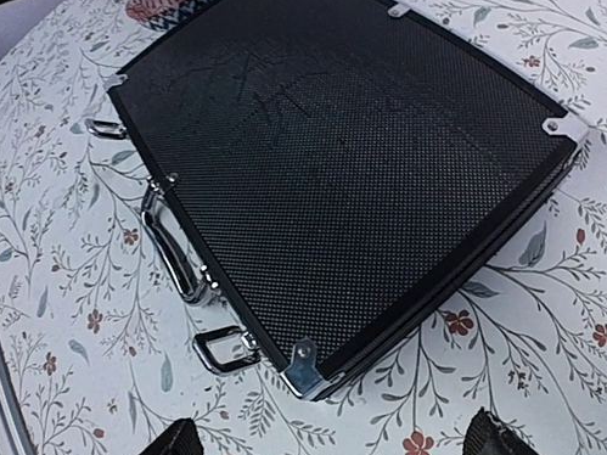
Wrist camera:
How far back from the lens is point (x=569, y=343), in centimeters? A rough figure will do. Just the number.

20

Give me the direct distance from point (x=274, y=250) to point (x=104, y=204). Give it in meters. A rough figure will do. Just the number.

0.21

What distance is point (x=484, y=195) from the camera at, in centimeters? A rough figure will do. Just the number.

18

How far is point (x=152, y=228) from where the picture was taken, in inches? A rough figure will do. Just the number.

12

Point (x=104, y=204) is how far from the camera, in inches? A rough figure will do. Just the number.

13

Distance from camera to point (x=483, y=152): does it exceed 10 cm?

yes

